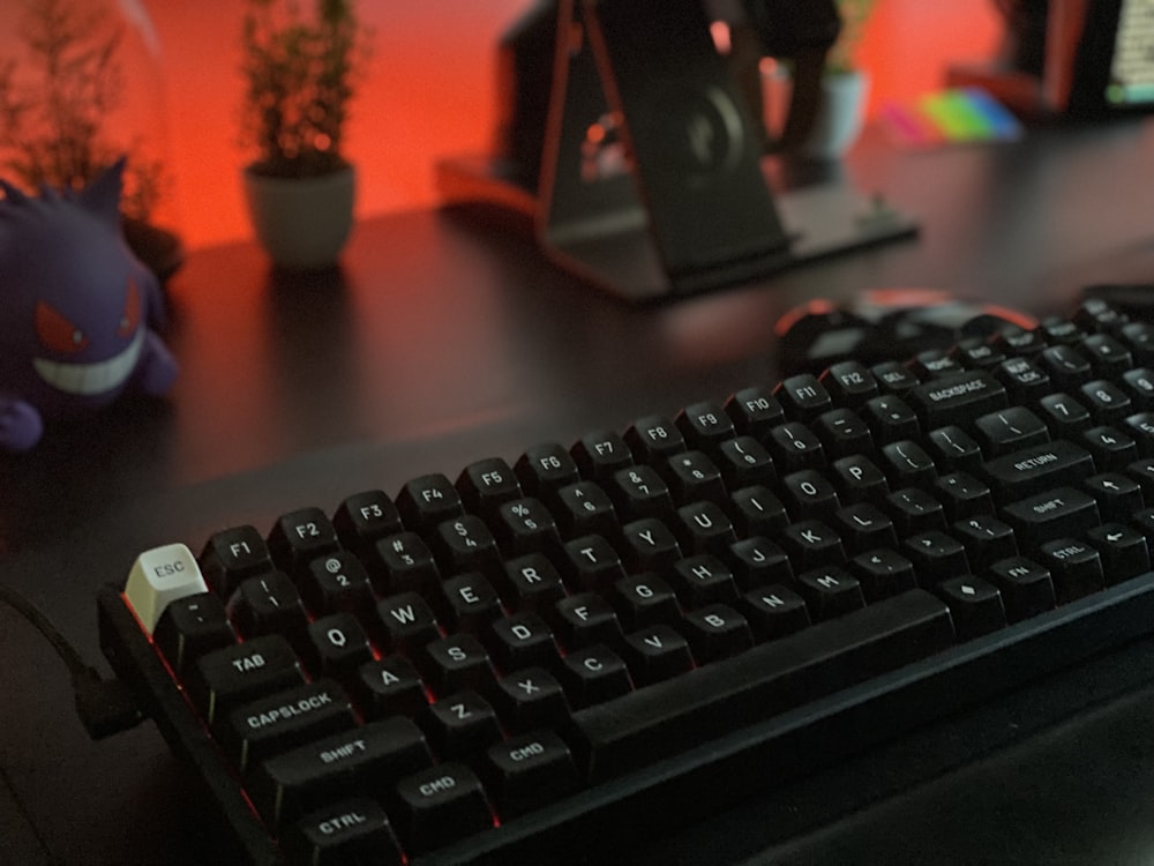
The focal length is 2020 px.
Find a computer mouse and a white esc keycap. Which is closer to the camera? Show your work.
Computer mouse: pixel (885, 328), depth: about 69.2 cm
White esc keycap: pixel (162, 581), depth: about 50.7 cm
Depths: 50.7 < 69.2
Closer: white esc keycap
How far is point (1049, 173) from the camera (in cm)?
91.4
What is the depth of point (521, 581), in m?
0.51
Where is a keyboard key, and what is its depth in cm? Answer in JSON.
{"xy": [338, 769], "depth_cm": 46.2}
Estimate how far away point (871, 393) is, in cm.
59.2
